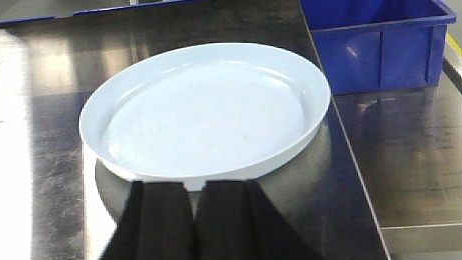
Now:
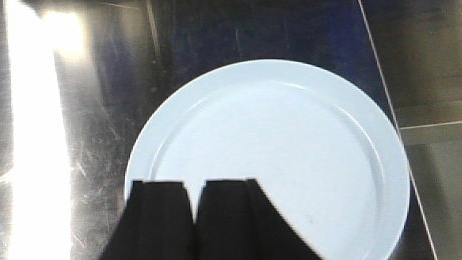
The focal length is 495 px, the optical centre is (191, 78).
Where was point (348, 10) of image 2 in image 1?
[297, 31]
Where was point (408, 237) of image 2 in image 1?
[328, 146]
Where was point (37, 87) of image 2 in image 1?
[22, 75]
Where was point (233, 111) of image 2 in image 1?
[189, 80]
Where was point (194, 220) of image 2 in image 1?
on the gripper
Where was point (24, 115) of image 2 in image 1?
[5, 90]
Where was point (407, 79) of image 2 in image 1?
[379, 192]
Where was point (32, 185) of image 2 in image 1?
out of view
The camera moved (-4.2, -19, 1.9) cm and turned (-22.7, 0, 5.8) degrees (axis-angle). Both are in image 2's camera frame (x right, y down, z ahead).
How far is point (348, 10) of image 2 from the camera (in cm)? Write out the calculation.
In image 1: (297, 31)
Lens distortion: small
Without the rotation = (297, 31) rotated by (22.7, 0, -5.8) degrees = (294, -199)
Parallax in y = -199 − 10 = -209 px
Pixels from centre = -199 − 78 = -277 px
Depth = (focal length × move down − pixels from centre × move ahead) ÷ parallax = (495 × (-19) − (-277) × 1.9) ÷ (-209) = (-9405 − (-526.3)) ÷ (-209) = -8878.7 ÷ (-209) = 42.5 cm
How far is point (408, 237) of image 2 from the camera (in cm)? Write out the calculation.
In image 1: (328, 146)
Lens distortion: small
Without the rotation = (328, 146) rotated by (22.7, 0, -5.8) degrees = (328, -68)
Parallax in y = -68 − 237 = -305 px
Pixels from centre = -68 − 78 = -146 px
Depth = (focal length × move down − pixels from centre × move ahead) ÷ parallax = (495 × (-19) − (-146) × 1.9) ÷ (-305) = (-9405 − (-277.4)) ÷ (-305) = -9127.6 ÷ (-305) = 29.9 cm
